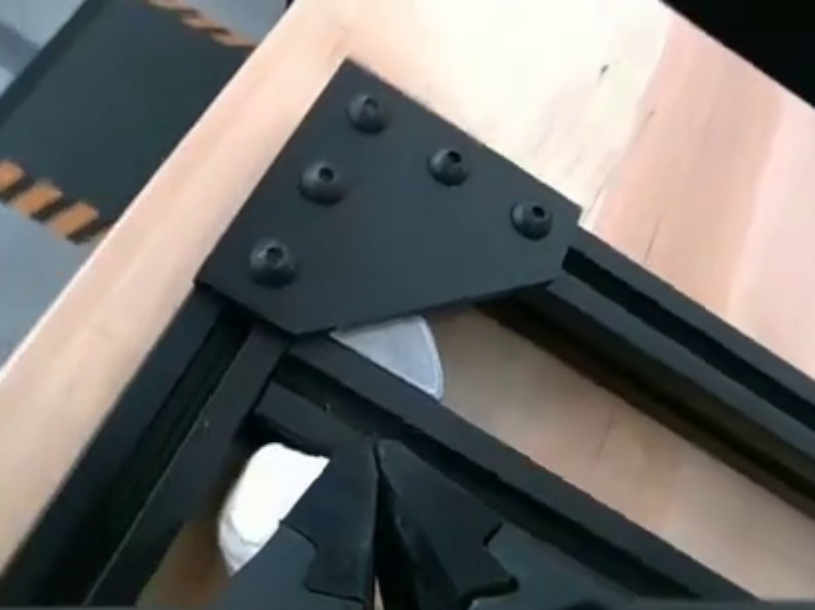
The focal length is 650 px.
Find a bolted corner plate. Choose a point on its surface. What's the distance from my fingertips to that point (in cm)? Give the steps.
Where the fingertips would meet: pixel (385, 472), depth ~ 10.9 cm
Bolted corner plate: pixel (393, 226), depth ~ 11.8 cm
Ahead = object depth - fingertip depth = 11.8 - 10.9 = 0.9 cm
Right of the fingertips ~ 0.2 cm
Down from the fingertips ~ -4.3 cm
Total distance = sqrt(ahead**2 + right**2 + down**2) = sqrt(0.9**2 + 0.2**2 + (-4.3)**2) = 4.4 cm
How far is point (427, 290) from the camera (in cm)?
11.6
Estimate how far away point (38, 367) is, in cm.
11.4
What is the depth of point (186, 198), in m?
0.126
